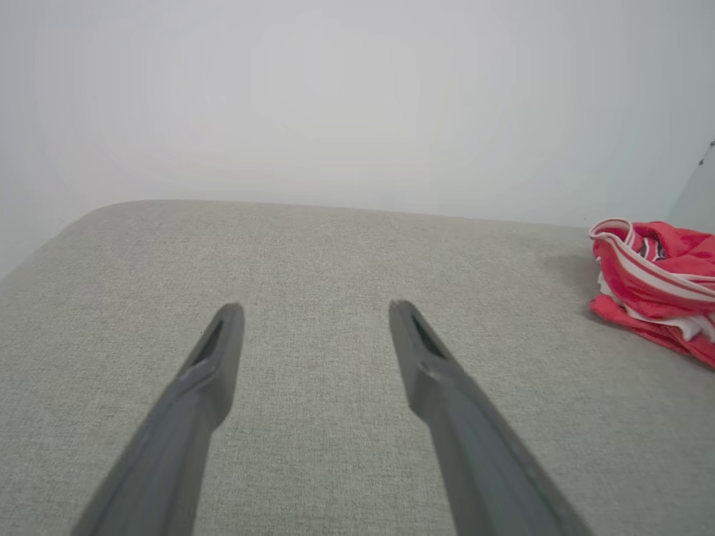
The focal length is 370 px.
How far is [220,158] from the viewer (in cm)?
59.5

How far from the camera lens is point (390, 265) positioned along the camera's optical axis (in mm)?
378

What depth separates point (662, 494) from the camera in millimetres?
230

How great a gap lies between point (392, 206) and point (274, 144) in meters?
0.24

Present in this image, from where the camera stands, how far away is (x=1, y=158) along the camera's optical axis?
1.823 feet

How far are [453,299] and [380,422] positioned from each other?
5.65 inches

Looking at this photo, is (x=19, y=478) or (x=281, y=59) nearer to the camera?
(x=19, y=478)

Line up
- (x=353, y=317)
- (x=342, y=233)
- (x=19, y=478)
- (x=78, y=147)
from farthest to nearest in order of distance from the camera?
(x=78, y=147), (x=342, y=233), (x=353, y=317), (x=19, y=478)

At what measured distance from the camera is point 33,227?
62.3 centimetres

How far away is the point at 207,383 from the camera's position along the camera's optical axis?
0.256 feet

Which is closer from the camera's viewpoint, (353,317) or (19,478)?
(19,478)

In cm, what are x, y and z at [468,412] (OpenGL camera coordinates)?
(2.1, -2.7, -7.2)

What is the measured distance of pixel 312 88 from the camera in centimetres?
55.4

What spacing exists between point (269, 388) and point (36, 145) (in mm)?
647

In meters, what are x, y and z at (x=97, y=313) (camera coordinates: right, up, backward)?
(-0.215, -0.039, -0.282)

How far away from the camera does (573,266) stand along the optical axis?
1.369ft

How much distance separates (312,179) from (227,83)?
201mm

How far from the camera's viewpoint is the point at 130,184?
605 millimetres

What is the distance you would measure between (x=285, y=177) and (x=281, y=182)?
0.01m

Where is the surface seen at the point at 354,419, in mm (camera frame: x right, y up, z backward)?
(-2, -96, -236)

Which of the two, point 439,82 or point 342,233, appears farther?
point 439,82

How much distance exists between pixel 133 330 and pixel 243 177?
404mm

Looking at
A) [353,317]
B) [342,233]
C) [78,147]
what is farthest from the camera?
[78,147]
